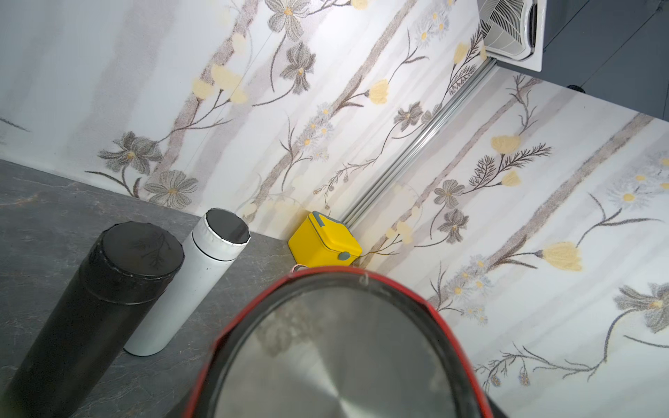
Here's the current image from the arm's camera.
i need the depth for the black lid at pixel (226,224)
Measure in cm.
30.4 centimeters from the camera.
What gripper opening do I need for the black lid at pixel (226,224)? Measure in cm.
The black lid at pixel (226,224): about 6.0 centimeters.
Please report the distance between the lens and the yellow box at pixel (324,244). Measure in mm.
Somewhere near 749 millimeters.
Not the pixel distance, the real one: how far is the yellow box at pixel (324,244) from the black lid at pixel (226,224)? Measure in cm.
Approximately 46.4 centimeters.
